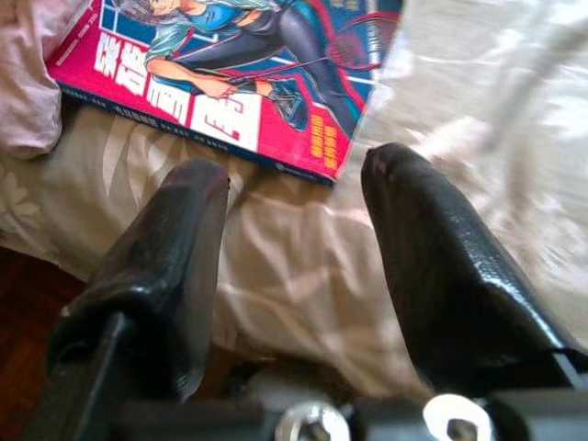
Prompt: i need the depth for pixel (110, 33)
Reply in plain English.
Response: Pixel (110, 33) appears at a camera distance of 25.2 cm.

Prompt: Work out whether pixel (151, 74) or pixel (457, 222) is the more distant one. Reply in plain English.
Response: Measured from the camera, the farther of pixel (151, 74) and pixel (457, 222) is pixel (151, 74).

Prompt: Need depth of pixel (507, 374) from the camera. Reply in plain English.
Response: Measured from the camera, pixel (507, 374) is 6.5 cm away.

Prompt: Check if pixel (378, 322) is closer to camera than pixel (106, 44). (yes/no)
Response: Yes.

Prompt: is pixel (462, 93) closer than 10 cm to the camera
(yes/no)
Response: No.

